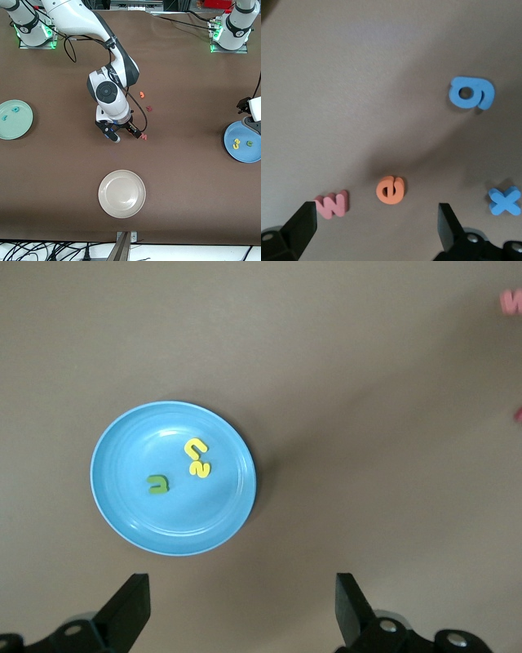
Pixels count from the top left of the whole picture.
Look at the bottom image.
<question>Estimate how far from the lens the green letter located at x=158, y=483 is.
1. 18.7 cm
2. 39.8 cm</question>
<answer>2. 39.8 cm</answer>
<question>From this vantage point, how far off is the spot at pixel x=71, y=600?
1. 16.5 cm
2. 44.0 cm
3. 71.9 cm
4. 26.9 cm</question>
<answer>2. 44.0 cm</answer>
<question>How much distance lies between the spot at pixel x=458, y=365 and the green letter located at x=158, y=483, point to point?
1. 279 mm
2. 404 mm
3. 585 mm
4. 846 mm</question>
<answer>2. 404 mm</answer>
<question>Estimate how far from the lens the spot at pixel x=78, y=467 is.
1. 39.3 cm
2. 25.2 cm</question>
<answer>1. 39.3 cm</answer>
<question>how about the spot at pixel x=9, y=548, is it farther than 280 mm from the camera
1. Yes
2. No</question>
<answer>1. Yes</answer>
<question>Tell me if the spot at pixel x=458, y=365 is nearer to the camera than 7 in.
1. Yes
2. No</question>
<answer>2. No</answer>
